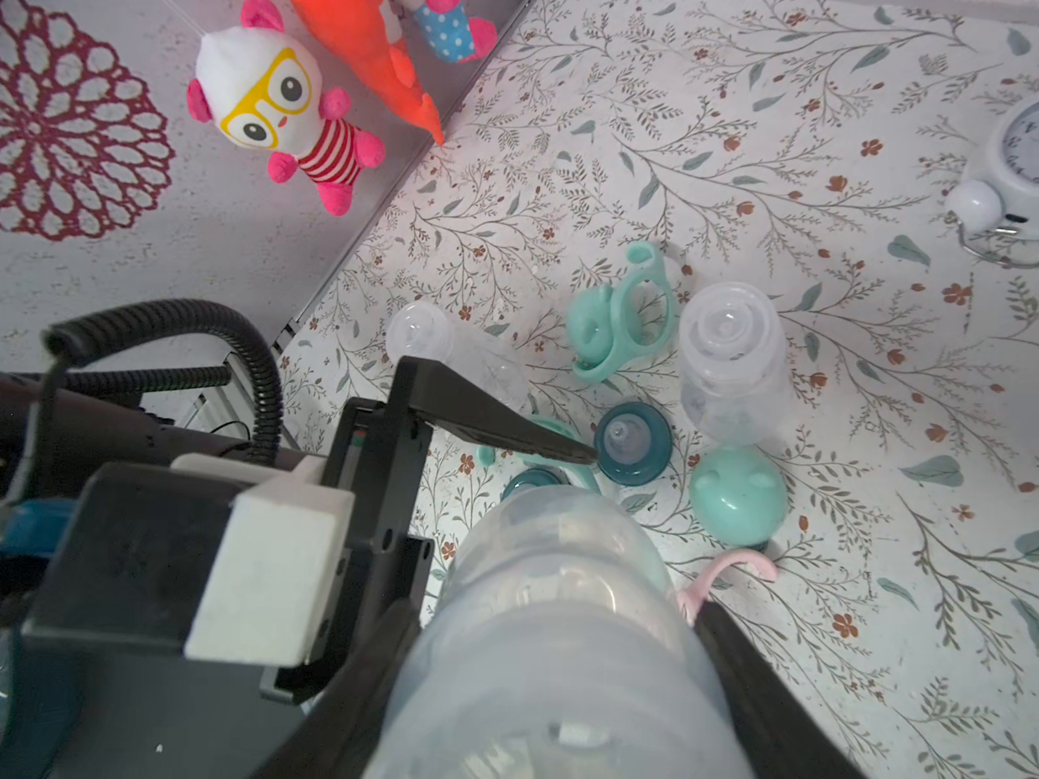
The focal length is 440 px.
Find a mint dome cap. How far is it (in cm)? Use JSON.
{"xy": [739, 496], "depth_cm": 29.2}
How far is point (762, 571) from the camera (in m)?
0.315
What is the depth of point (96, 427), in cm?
14.6
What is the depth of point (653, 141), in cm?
47.6
